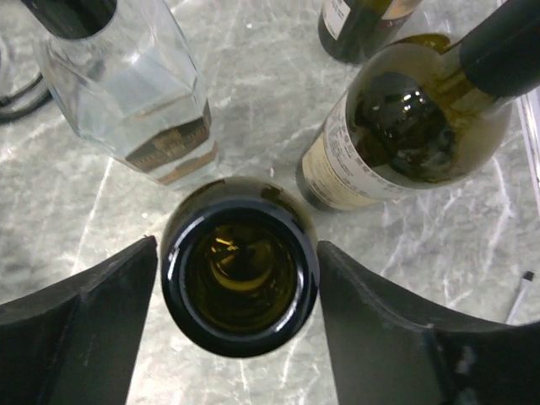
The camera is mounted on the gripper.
Pushing a blind up over this picture from the bottom, which disappears first: the dark bottle at (359, 23) or the wine bottle at (414, 126)? the wine bottle
Would an on-camera flash light the dark bottle at (359, 23) more strongly than the wine bottle at (414, 126)? no
If the dark bottle at (359, 23) were shoved to the left across the picture, would it head toward the edge or the middle? the middle
